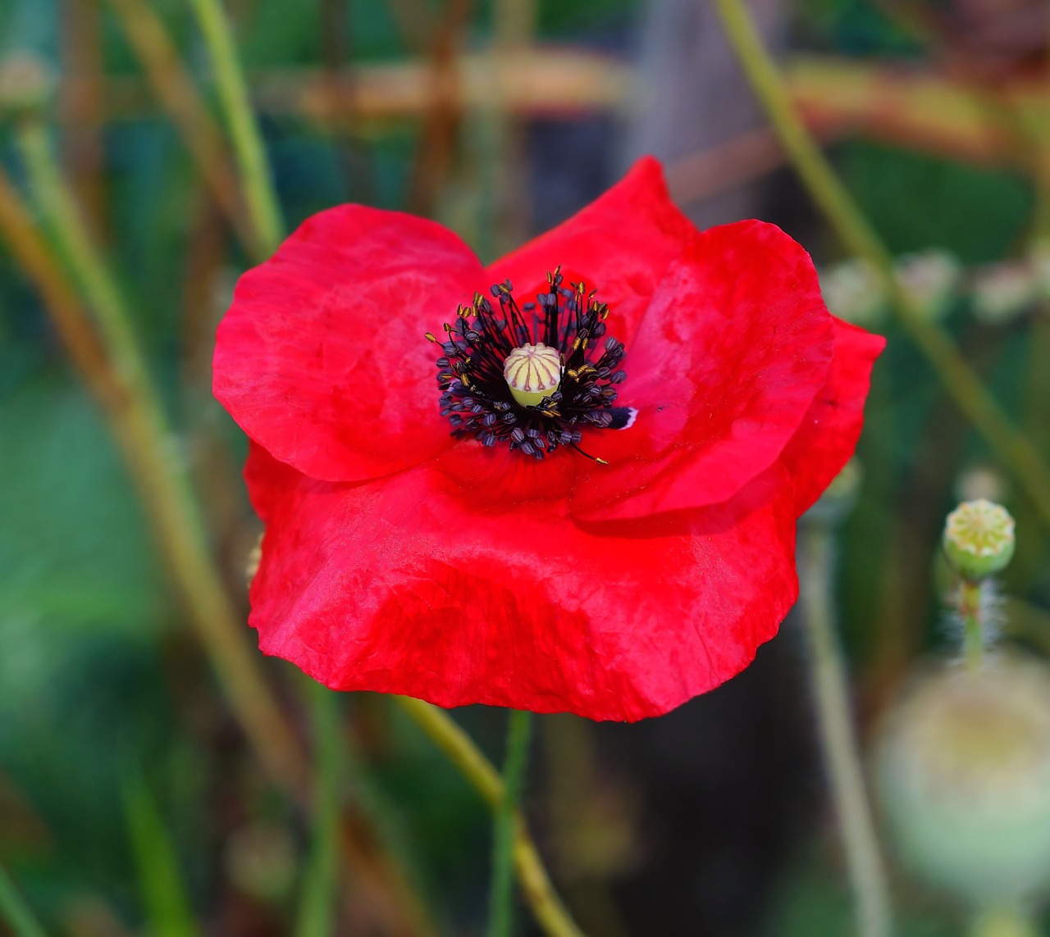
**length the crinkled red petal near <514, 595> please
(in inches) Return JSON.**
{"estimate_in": 2}

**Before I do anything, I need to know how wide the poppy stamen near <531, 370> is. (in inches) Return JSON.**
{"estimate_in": 1}

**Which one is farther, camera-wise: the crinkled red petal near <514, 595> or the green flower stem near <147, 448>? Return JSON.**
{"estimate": "green flower stem"}

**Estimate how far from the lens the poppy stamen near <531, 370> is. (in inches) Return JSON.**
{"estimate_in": 8}

